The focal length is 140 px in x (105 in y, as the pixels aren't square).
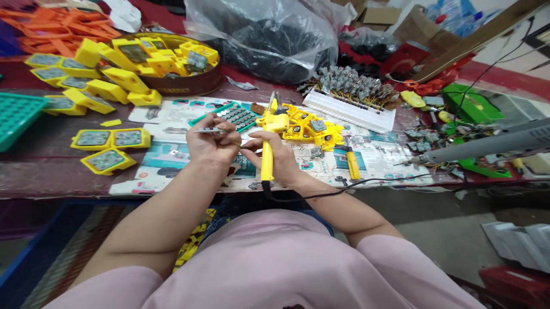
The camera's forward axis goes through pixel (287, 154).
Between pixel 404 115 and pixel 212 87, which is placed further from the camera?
pixel 404 115

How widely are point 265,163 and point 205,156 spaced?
0.284 ft

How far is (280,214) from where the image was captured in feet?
1.147

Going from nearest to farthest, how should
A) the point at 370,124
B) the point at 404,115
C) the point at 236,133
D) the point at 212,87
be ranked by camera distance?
1. the point at 236,133
2. the point at 212,87
3. the point at 370,124
4. the point at 404,115

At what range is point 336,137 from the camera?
1.193ft

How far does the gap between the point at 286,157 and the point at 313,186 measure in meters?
0.084

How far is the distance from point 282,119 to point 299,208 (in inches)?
13.40

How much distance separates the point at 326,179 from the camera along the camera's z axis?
31.1cm

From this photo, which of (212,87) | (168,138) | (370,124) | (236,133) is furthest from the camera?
(370,124)

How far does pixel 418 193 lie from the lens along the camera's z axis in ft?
3.754

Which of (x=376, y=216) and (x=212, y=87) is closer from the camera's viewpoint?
(x=376, y=216)

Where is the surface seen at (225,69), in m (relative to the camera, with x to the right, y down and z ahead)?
(-0.187, -0.337, 0.406)

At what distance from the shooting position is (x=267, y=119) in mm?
216

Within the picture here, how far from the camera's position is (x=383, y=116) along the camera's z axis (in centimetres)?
42.4

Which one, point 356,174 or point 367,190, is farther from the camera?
point 367,190

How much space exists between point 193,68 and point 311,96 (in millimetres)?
313

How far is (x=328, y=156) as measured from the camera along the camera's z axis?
34.2cm

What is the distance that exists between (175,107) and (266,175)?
323mm

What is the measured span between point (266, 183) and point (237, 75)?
44.6 cm

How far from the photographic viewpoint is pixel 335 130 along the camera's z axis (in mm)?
371

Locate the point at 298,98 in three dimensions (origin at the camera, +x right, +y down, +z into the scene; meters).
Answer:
(0.034, -0.229, 0.419)

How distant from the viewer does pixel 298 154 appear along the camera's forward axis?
328 mm

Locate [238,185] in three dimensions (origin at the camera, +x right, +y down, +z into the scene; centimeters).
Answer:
(-9.7, 8.1, 26.6)
